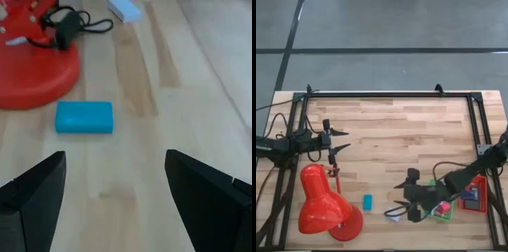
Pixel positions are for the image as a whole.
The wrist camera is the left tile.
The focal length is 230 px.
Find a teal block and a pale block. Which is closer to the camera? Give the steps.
Teal block: pixel (84, 117), depth ≈ 24.8 cm
Pale block: pixel (123, 10), depth ≈ 38.7 cm
Compare the depths: 24.8 < 38.7
Answer: teal block
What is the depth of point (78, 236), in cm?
19.3
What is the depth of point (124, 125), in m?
0.263
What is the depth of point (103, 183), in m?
0.221
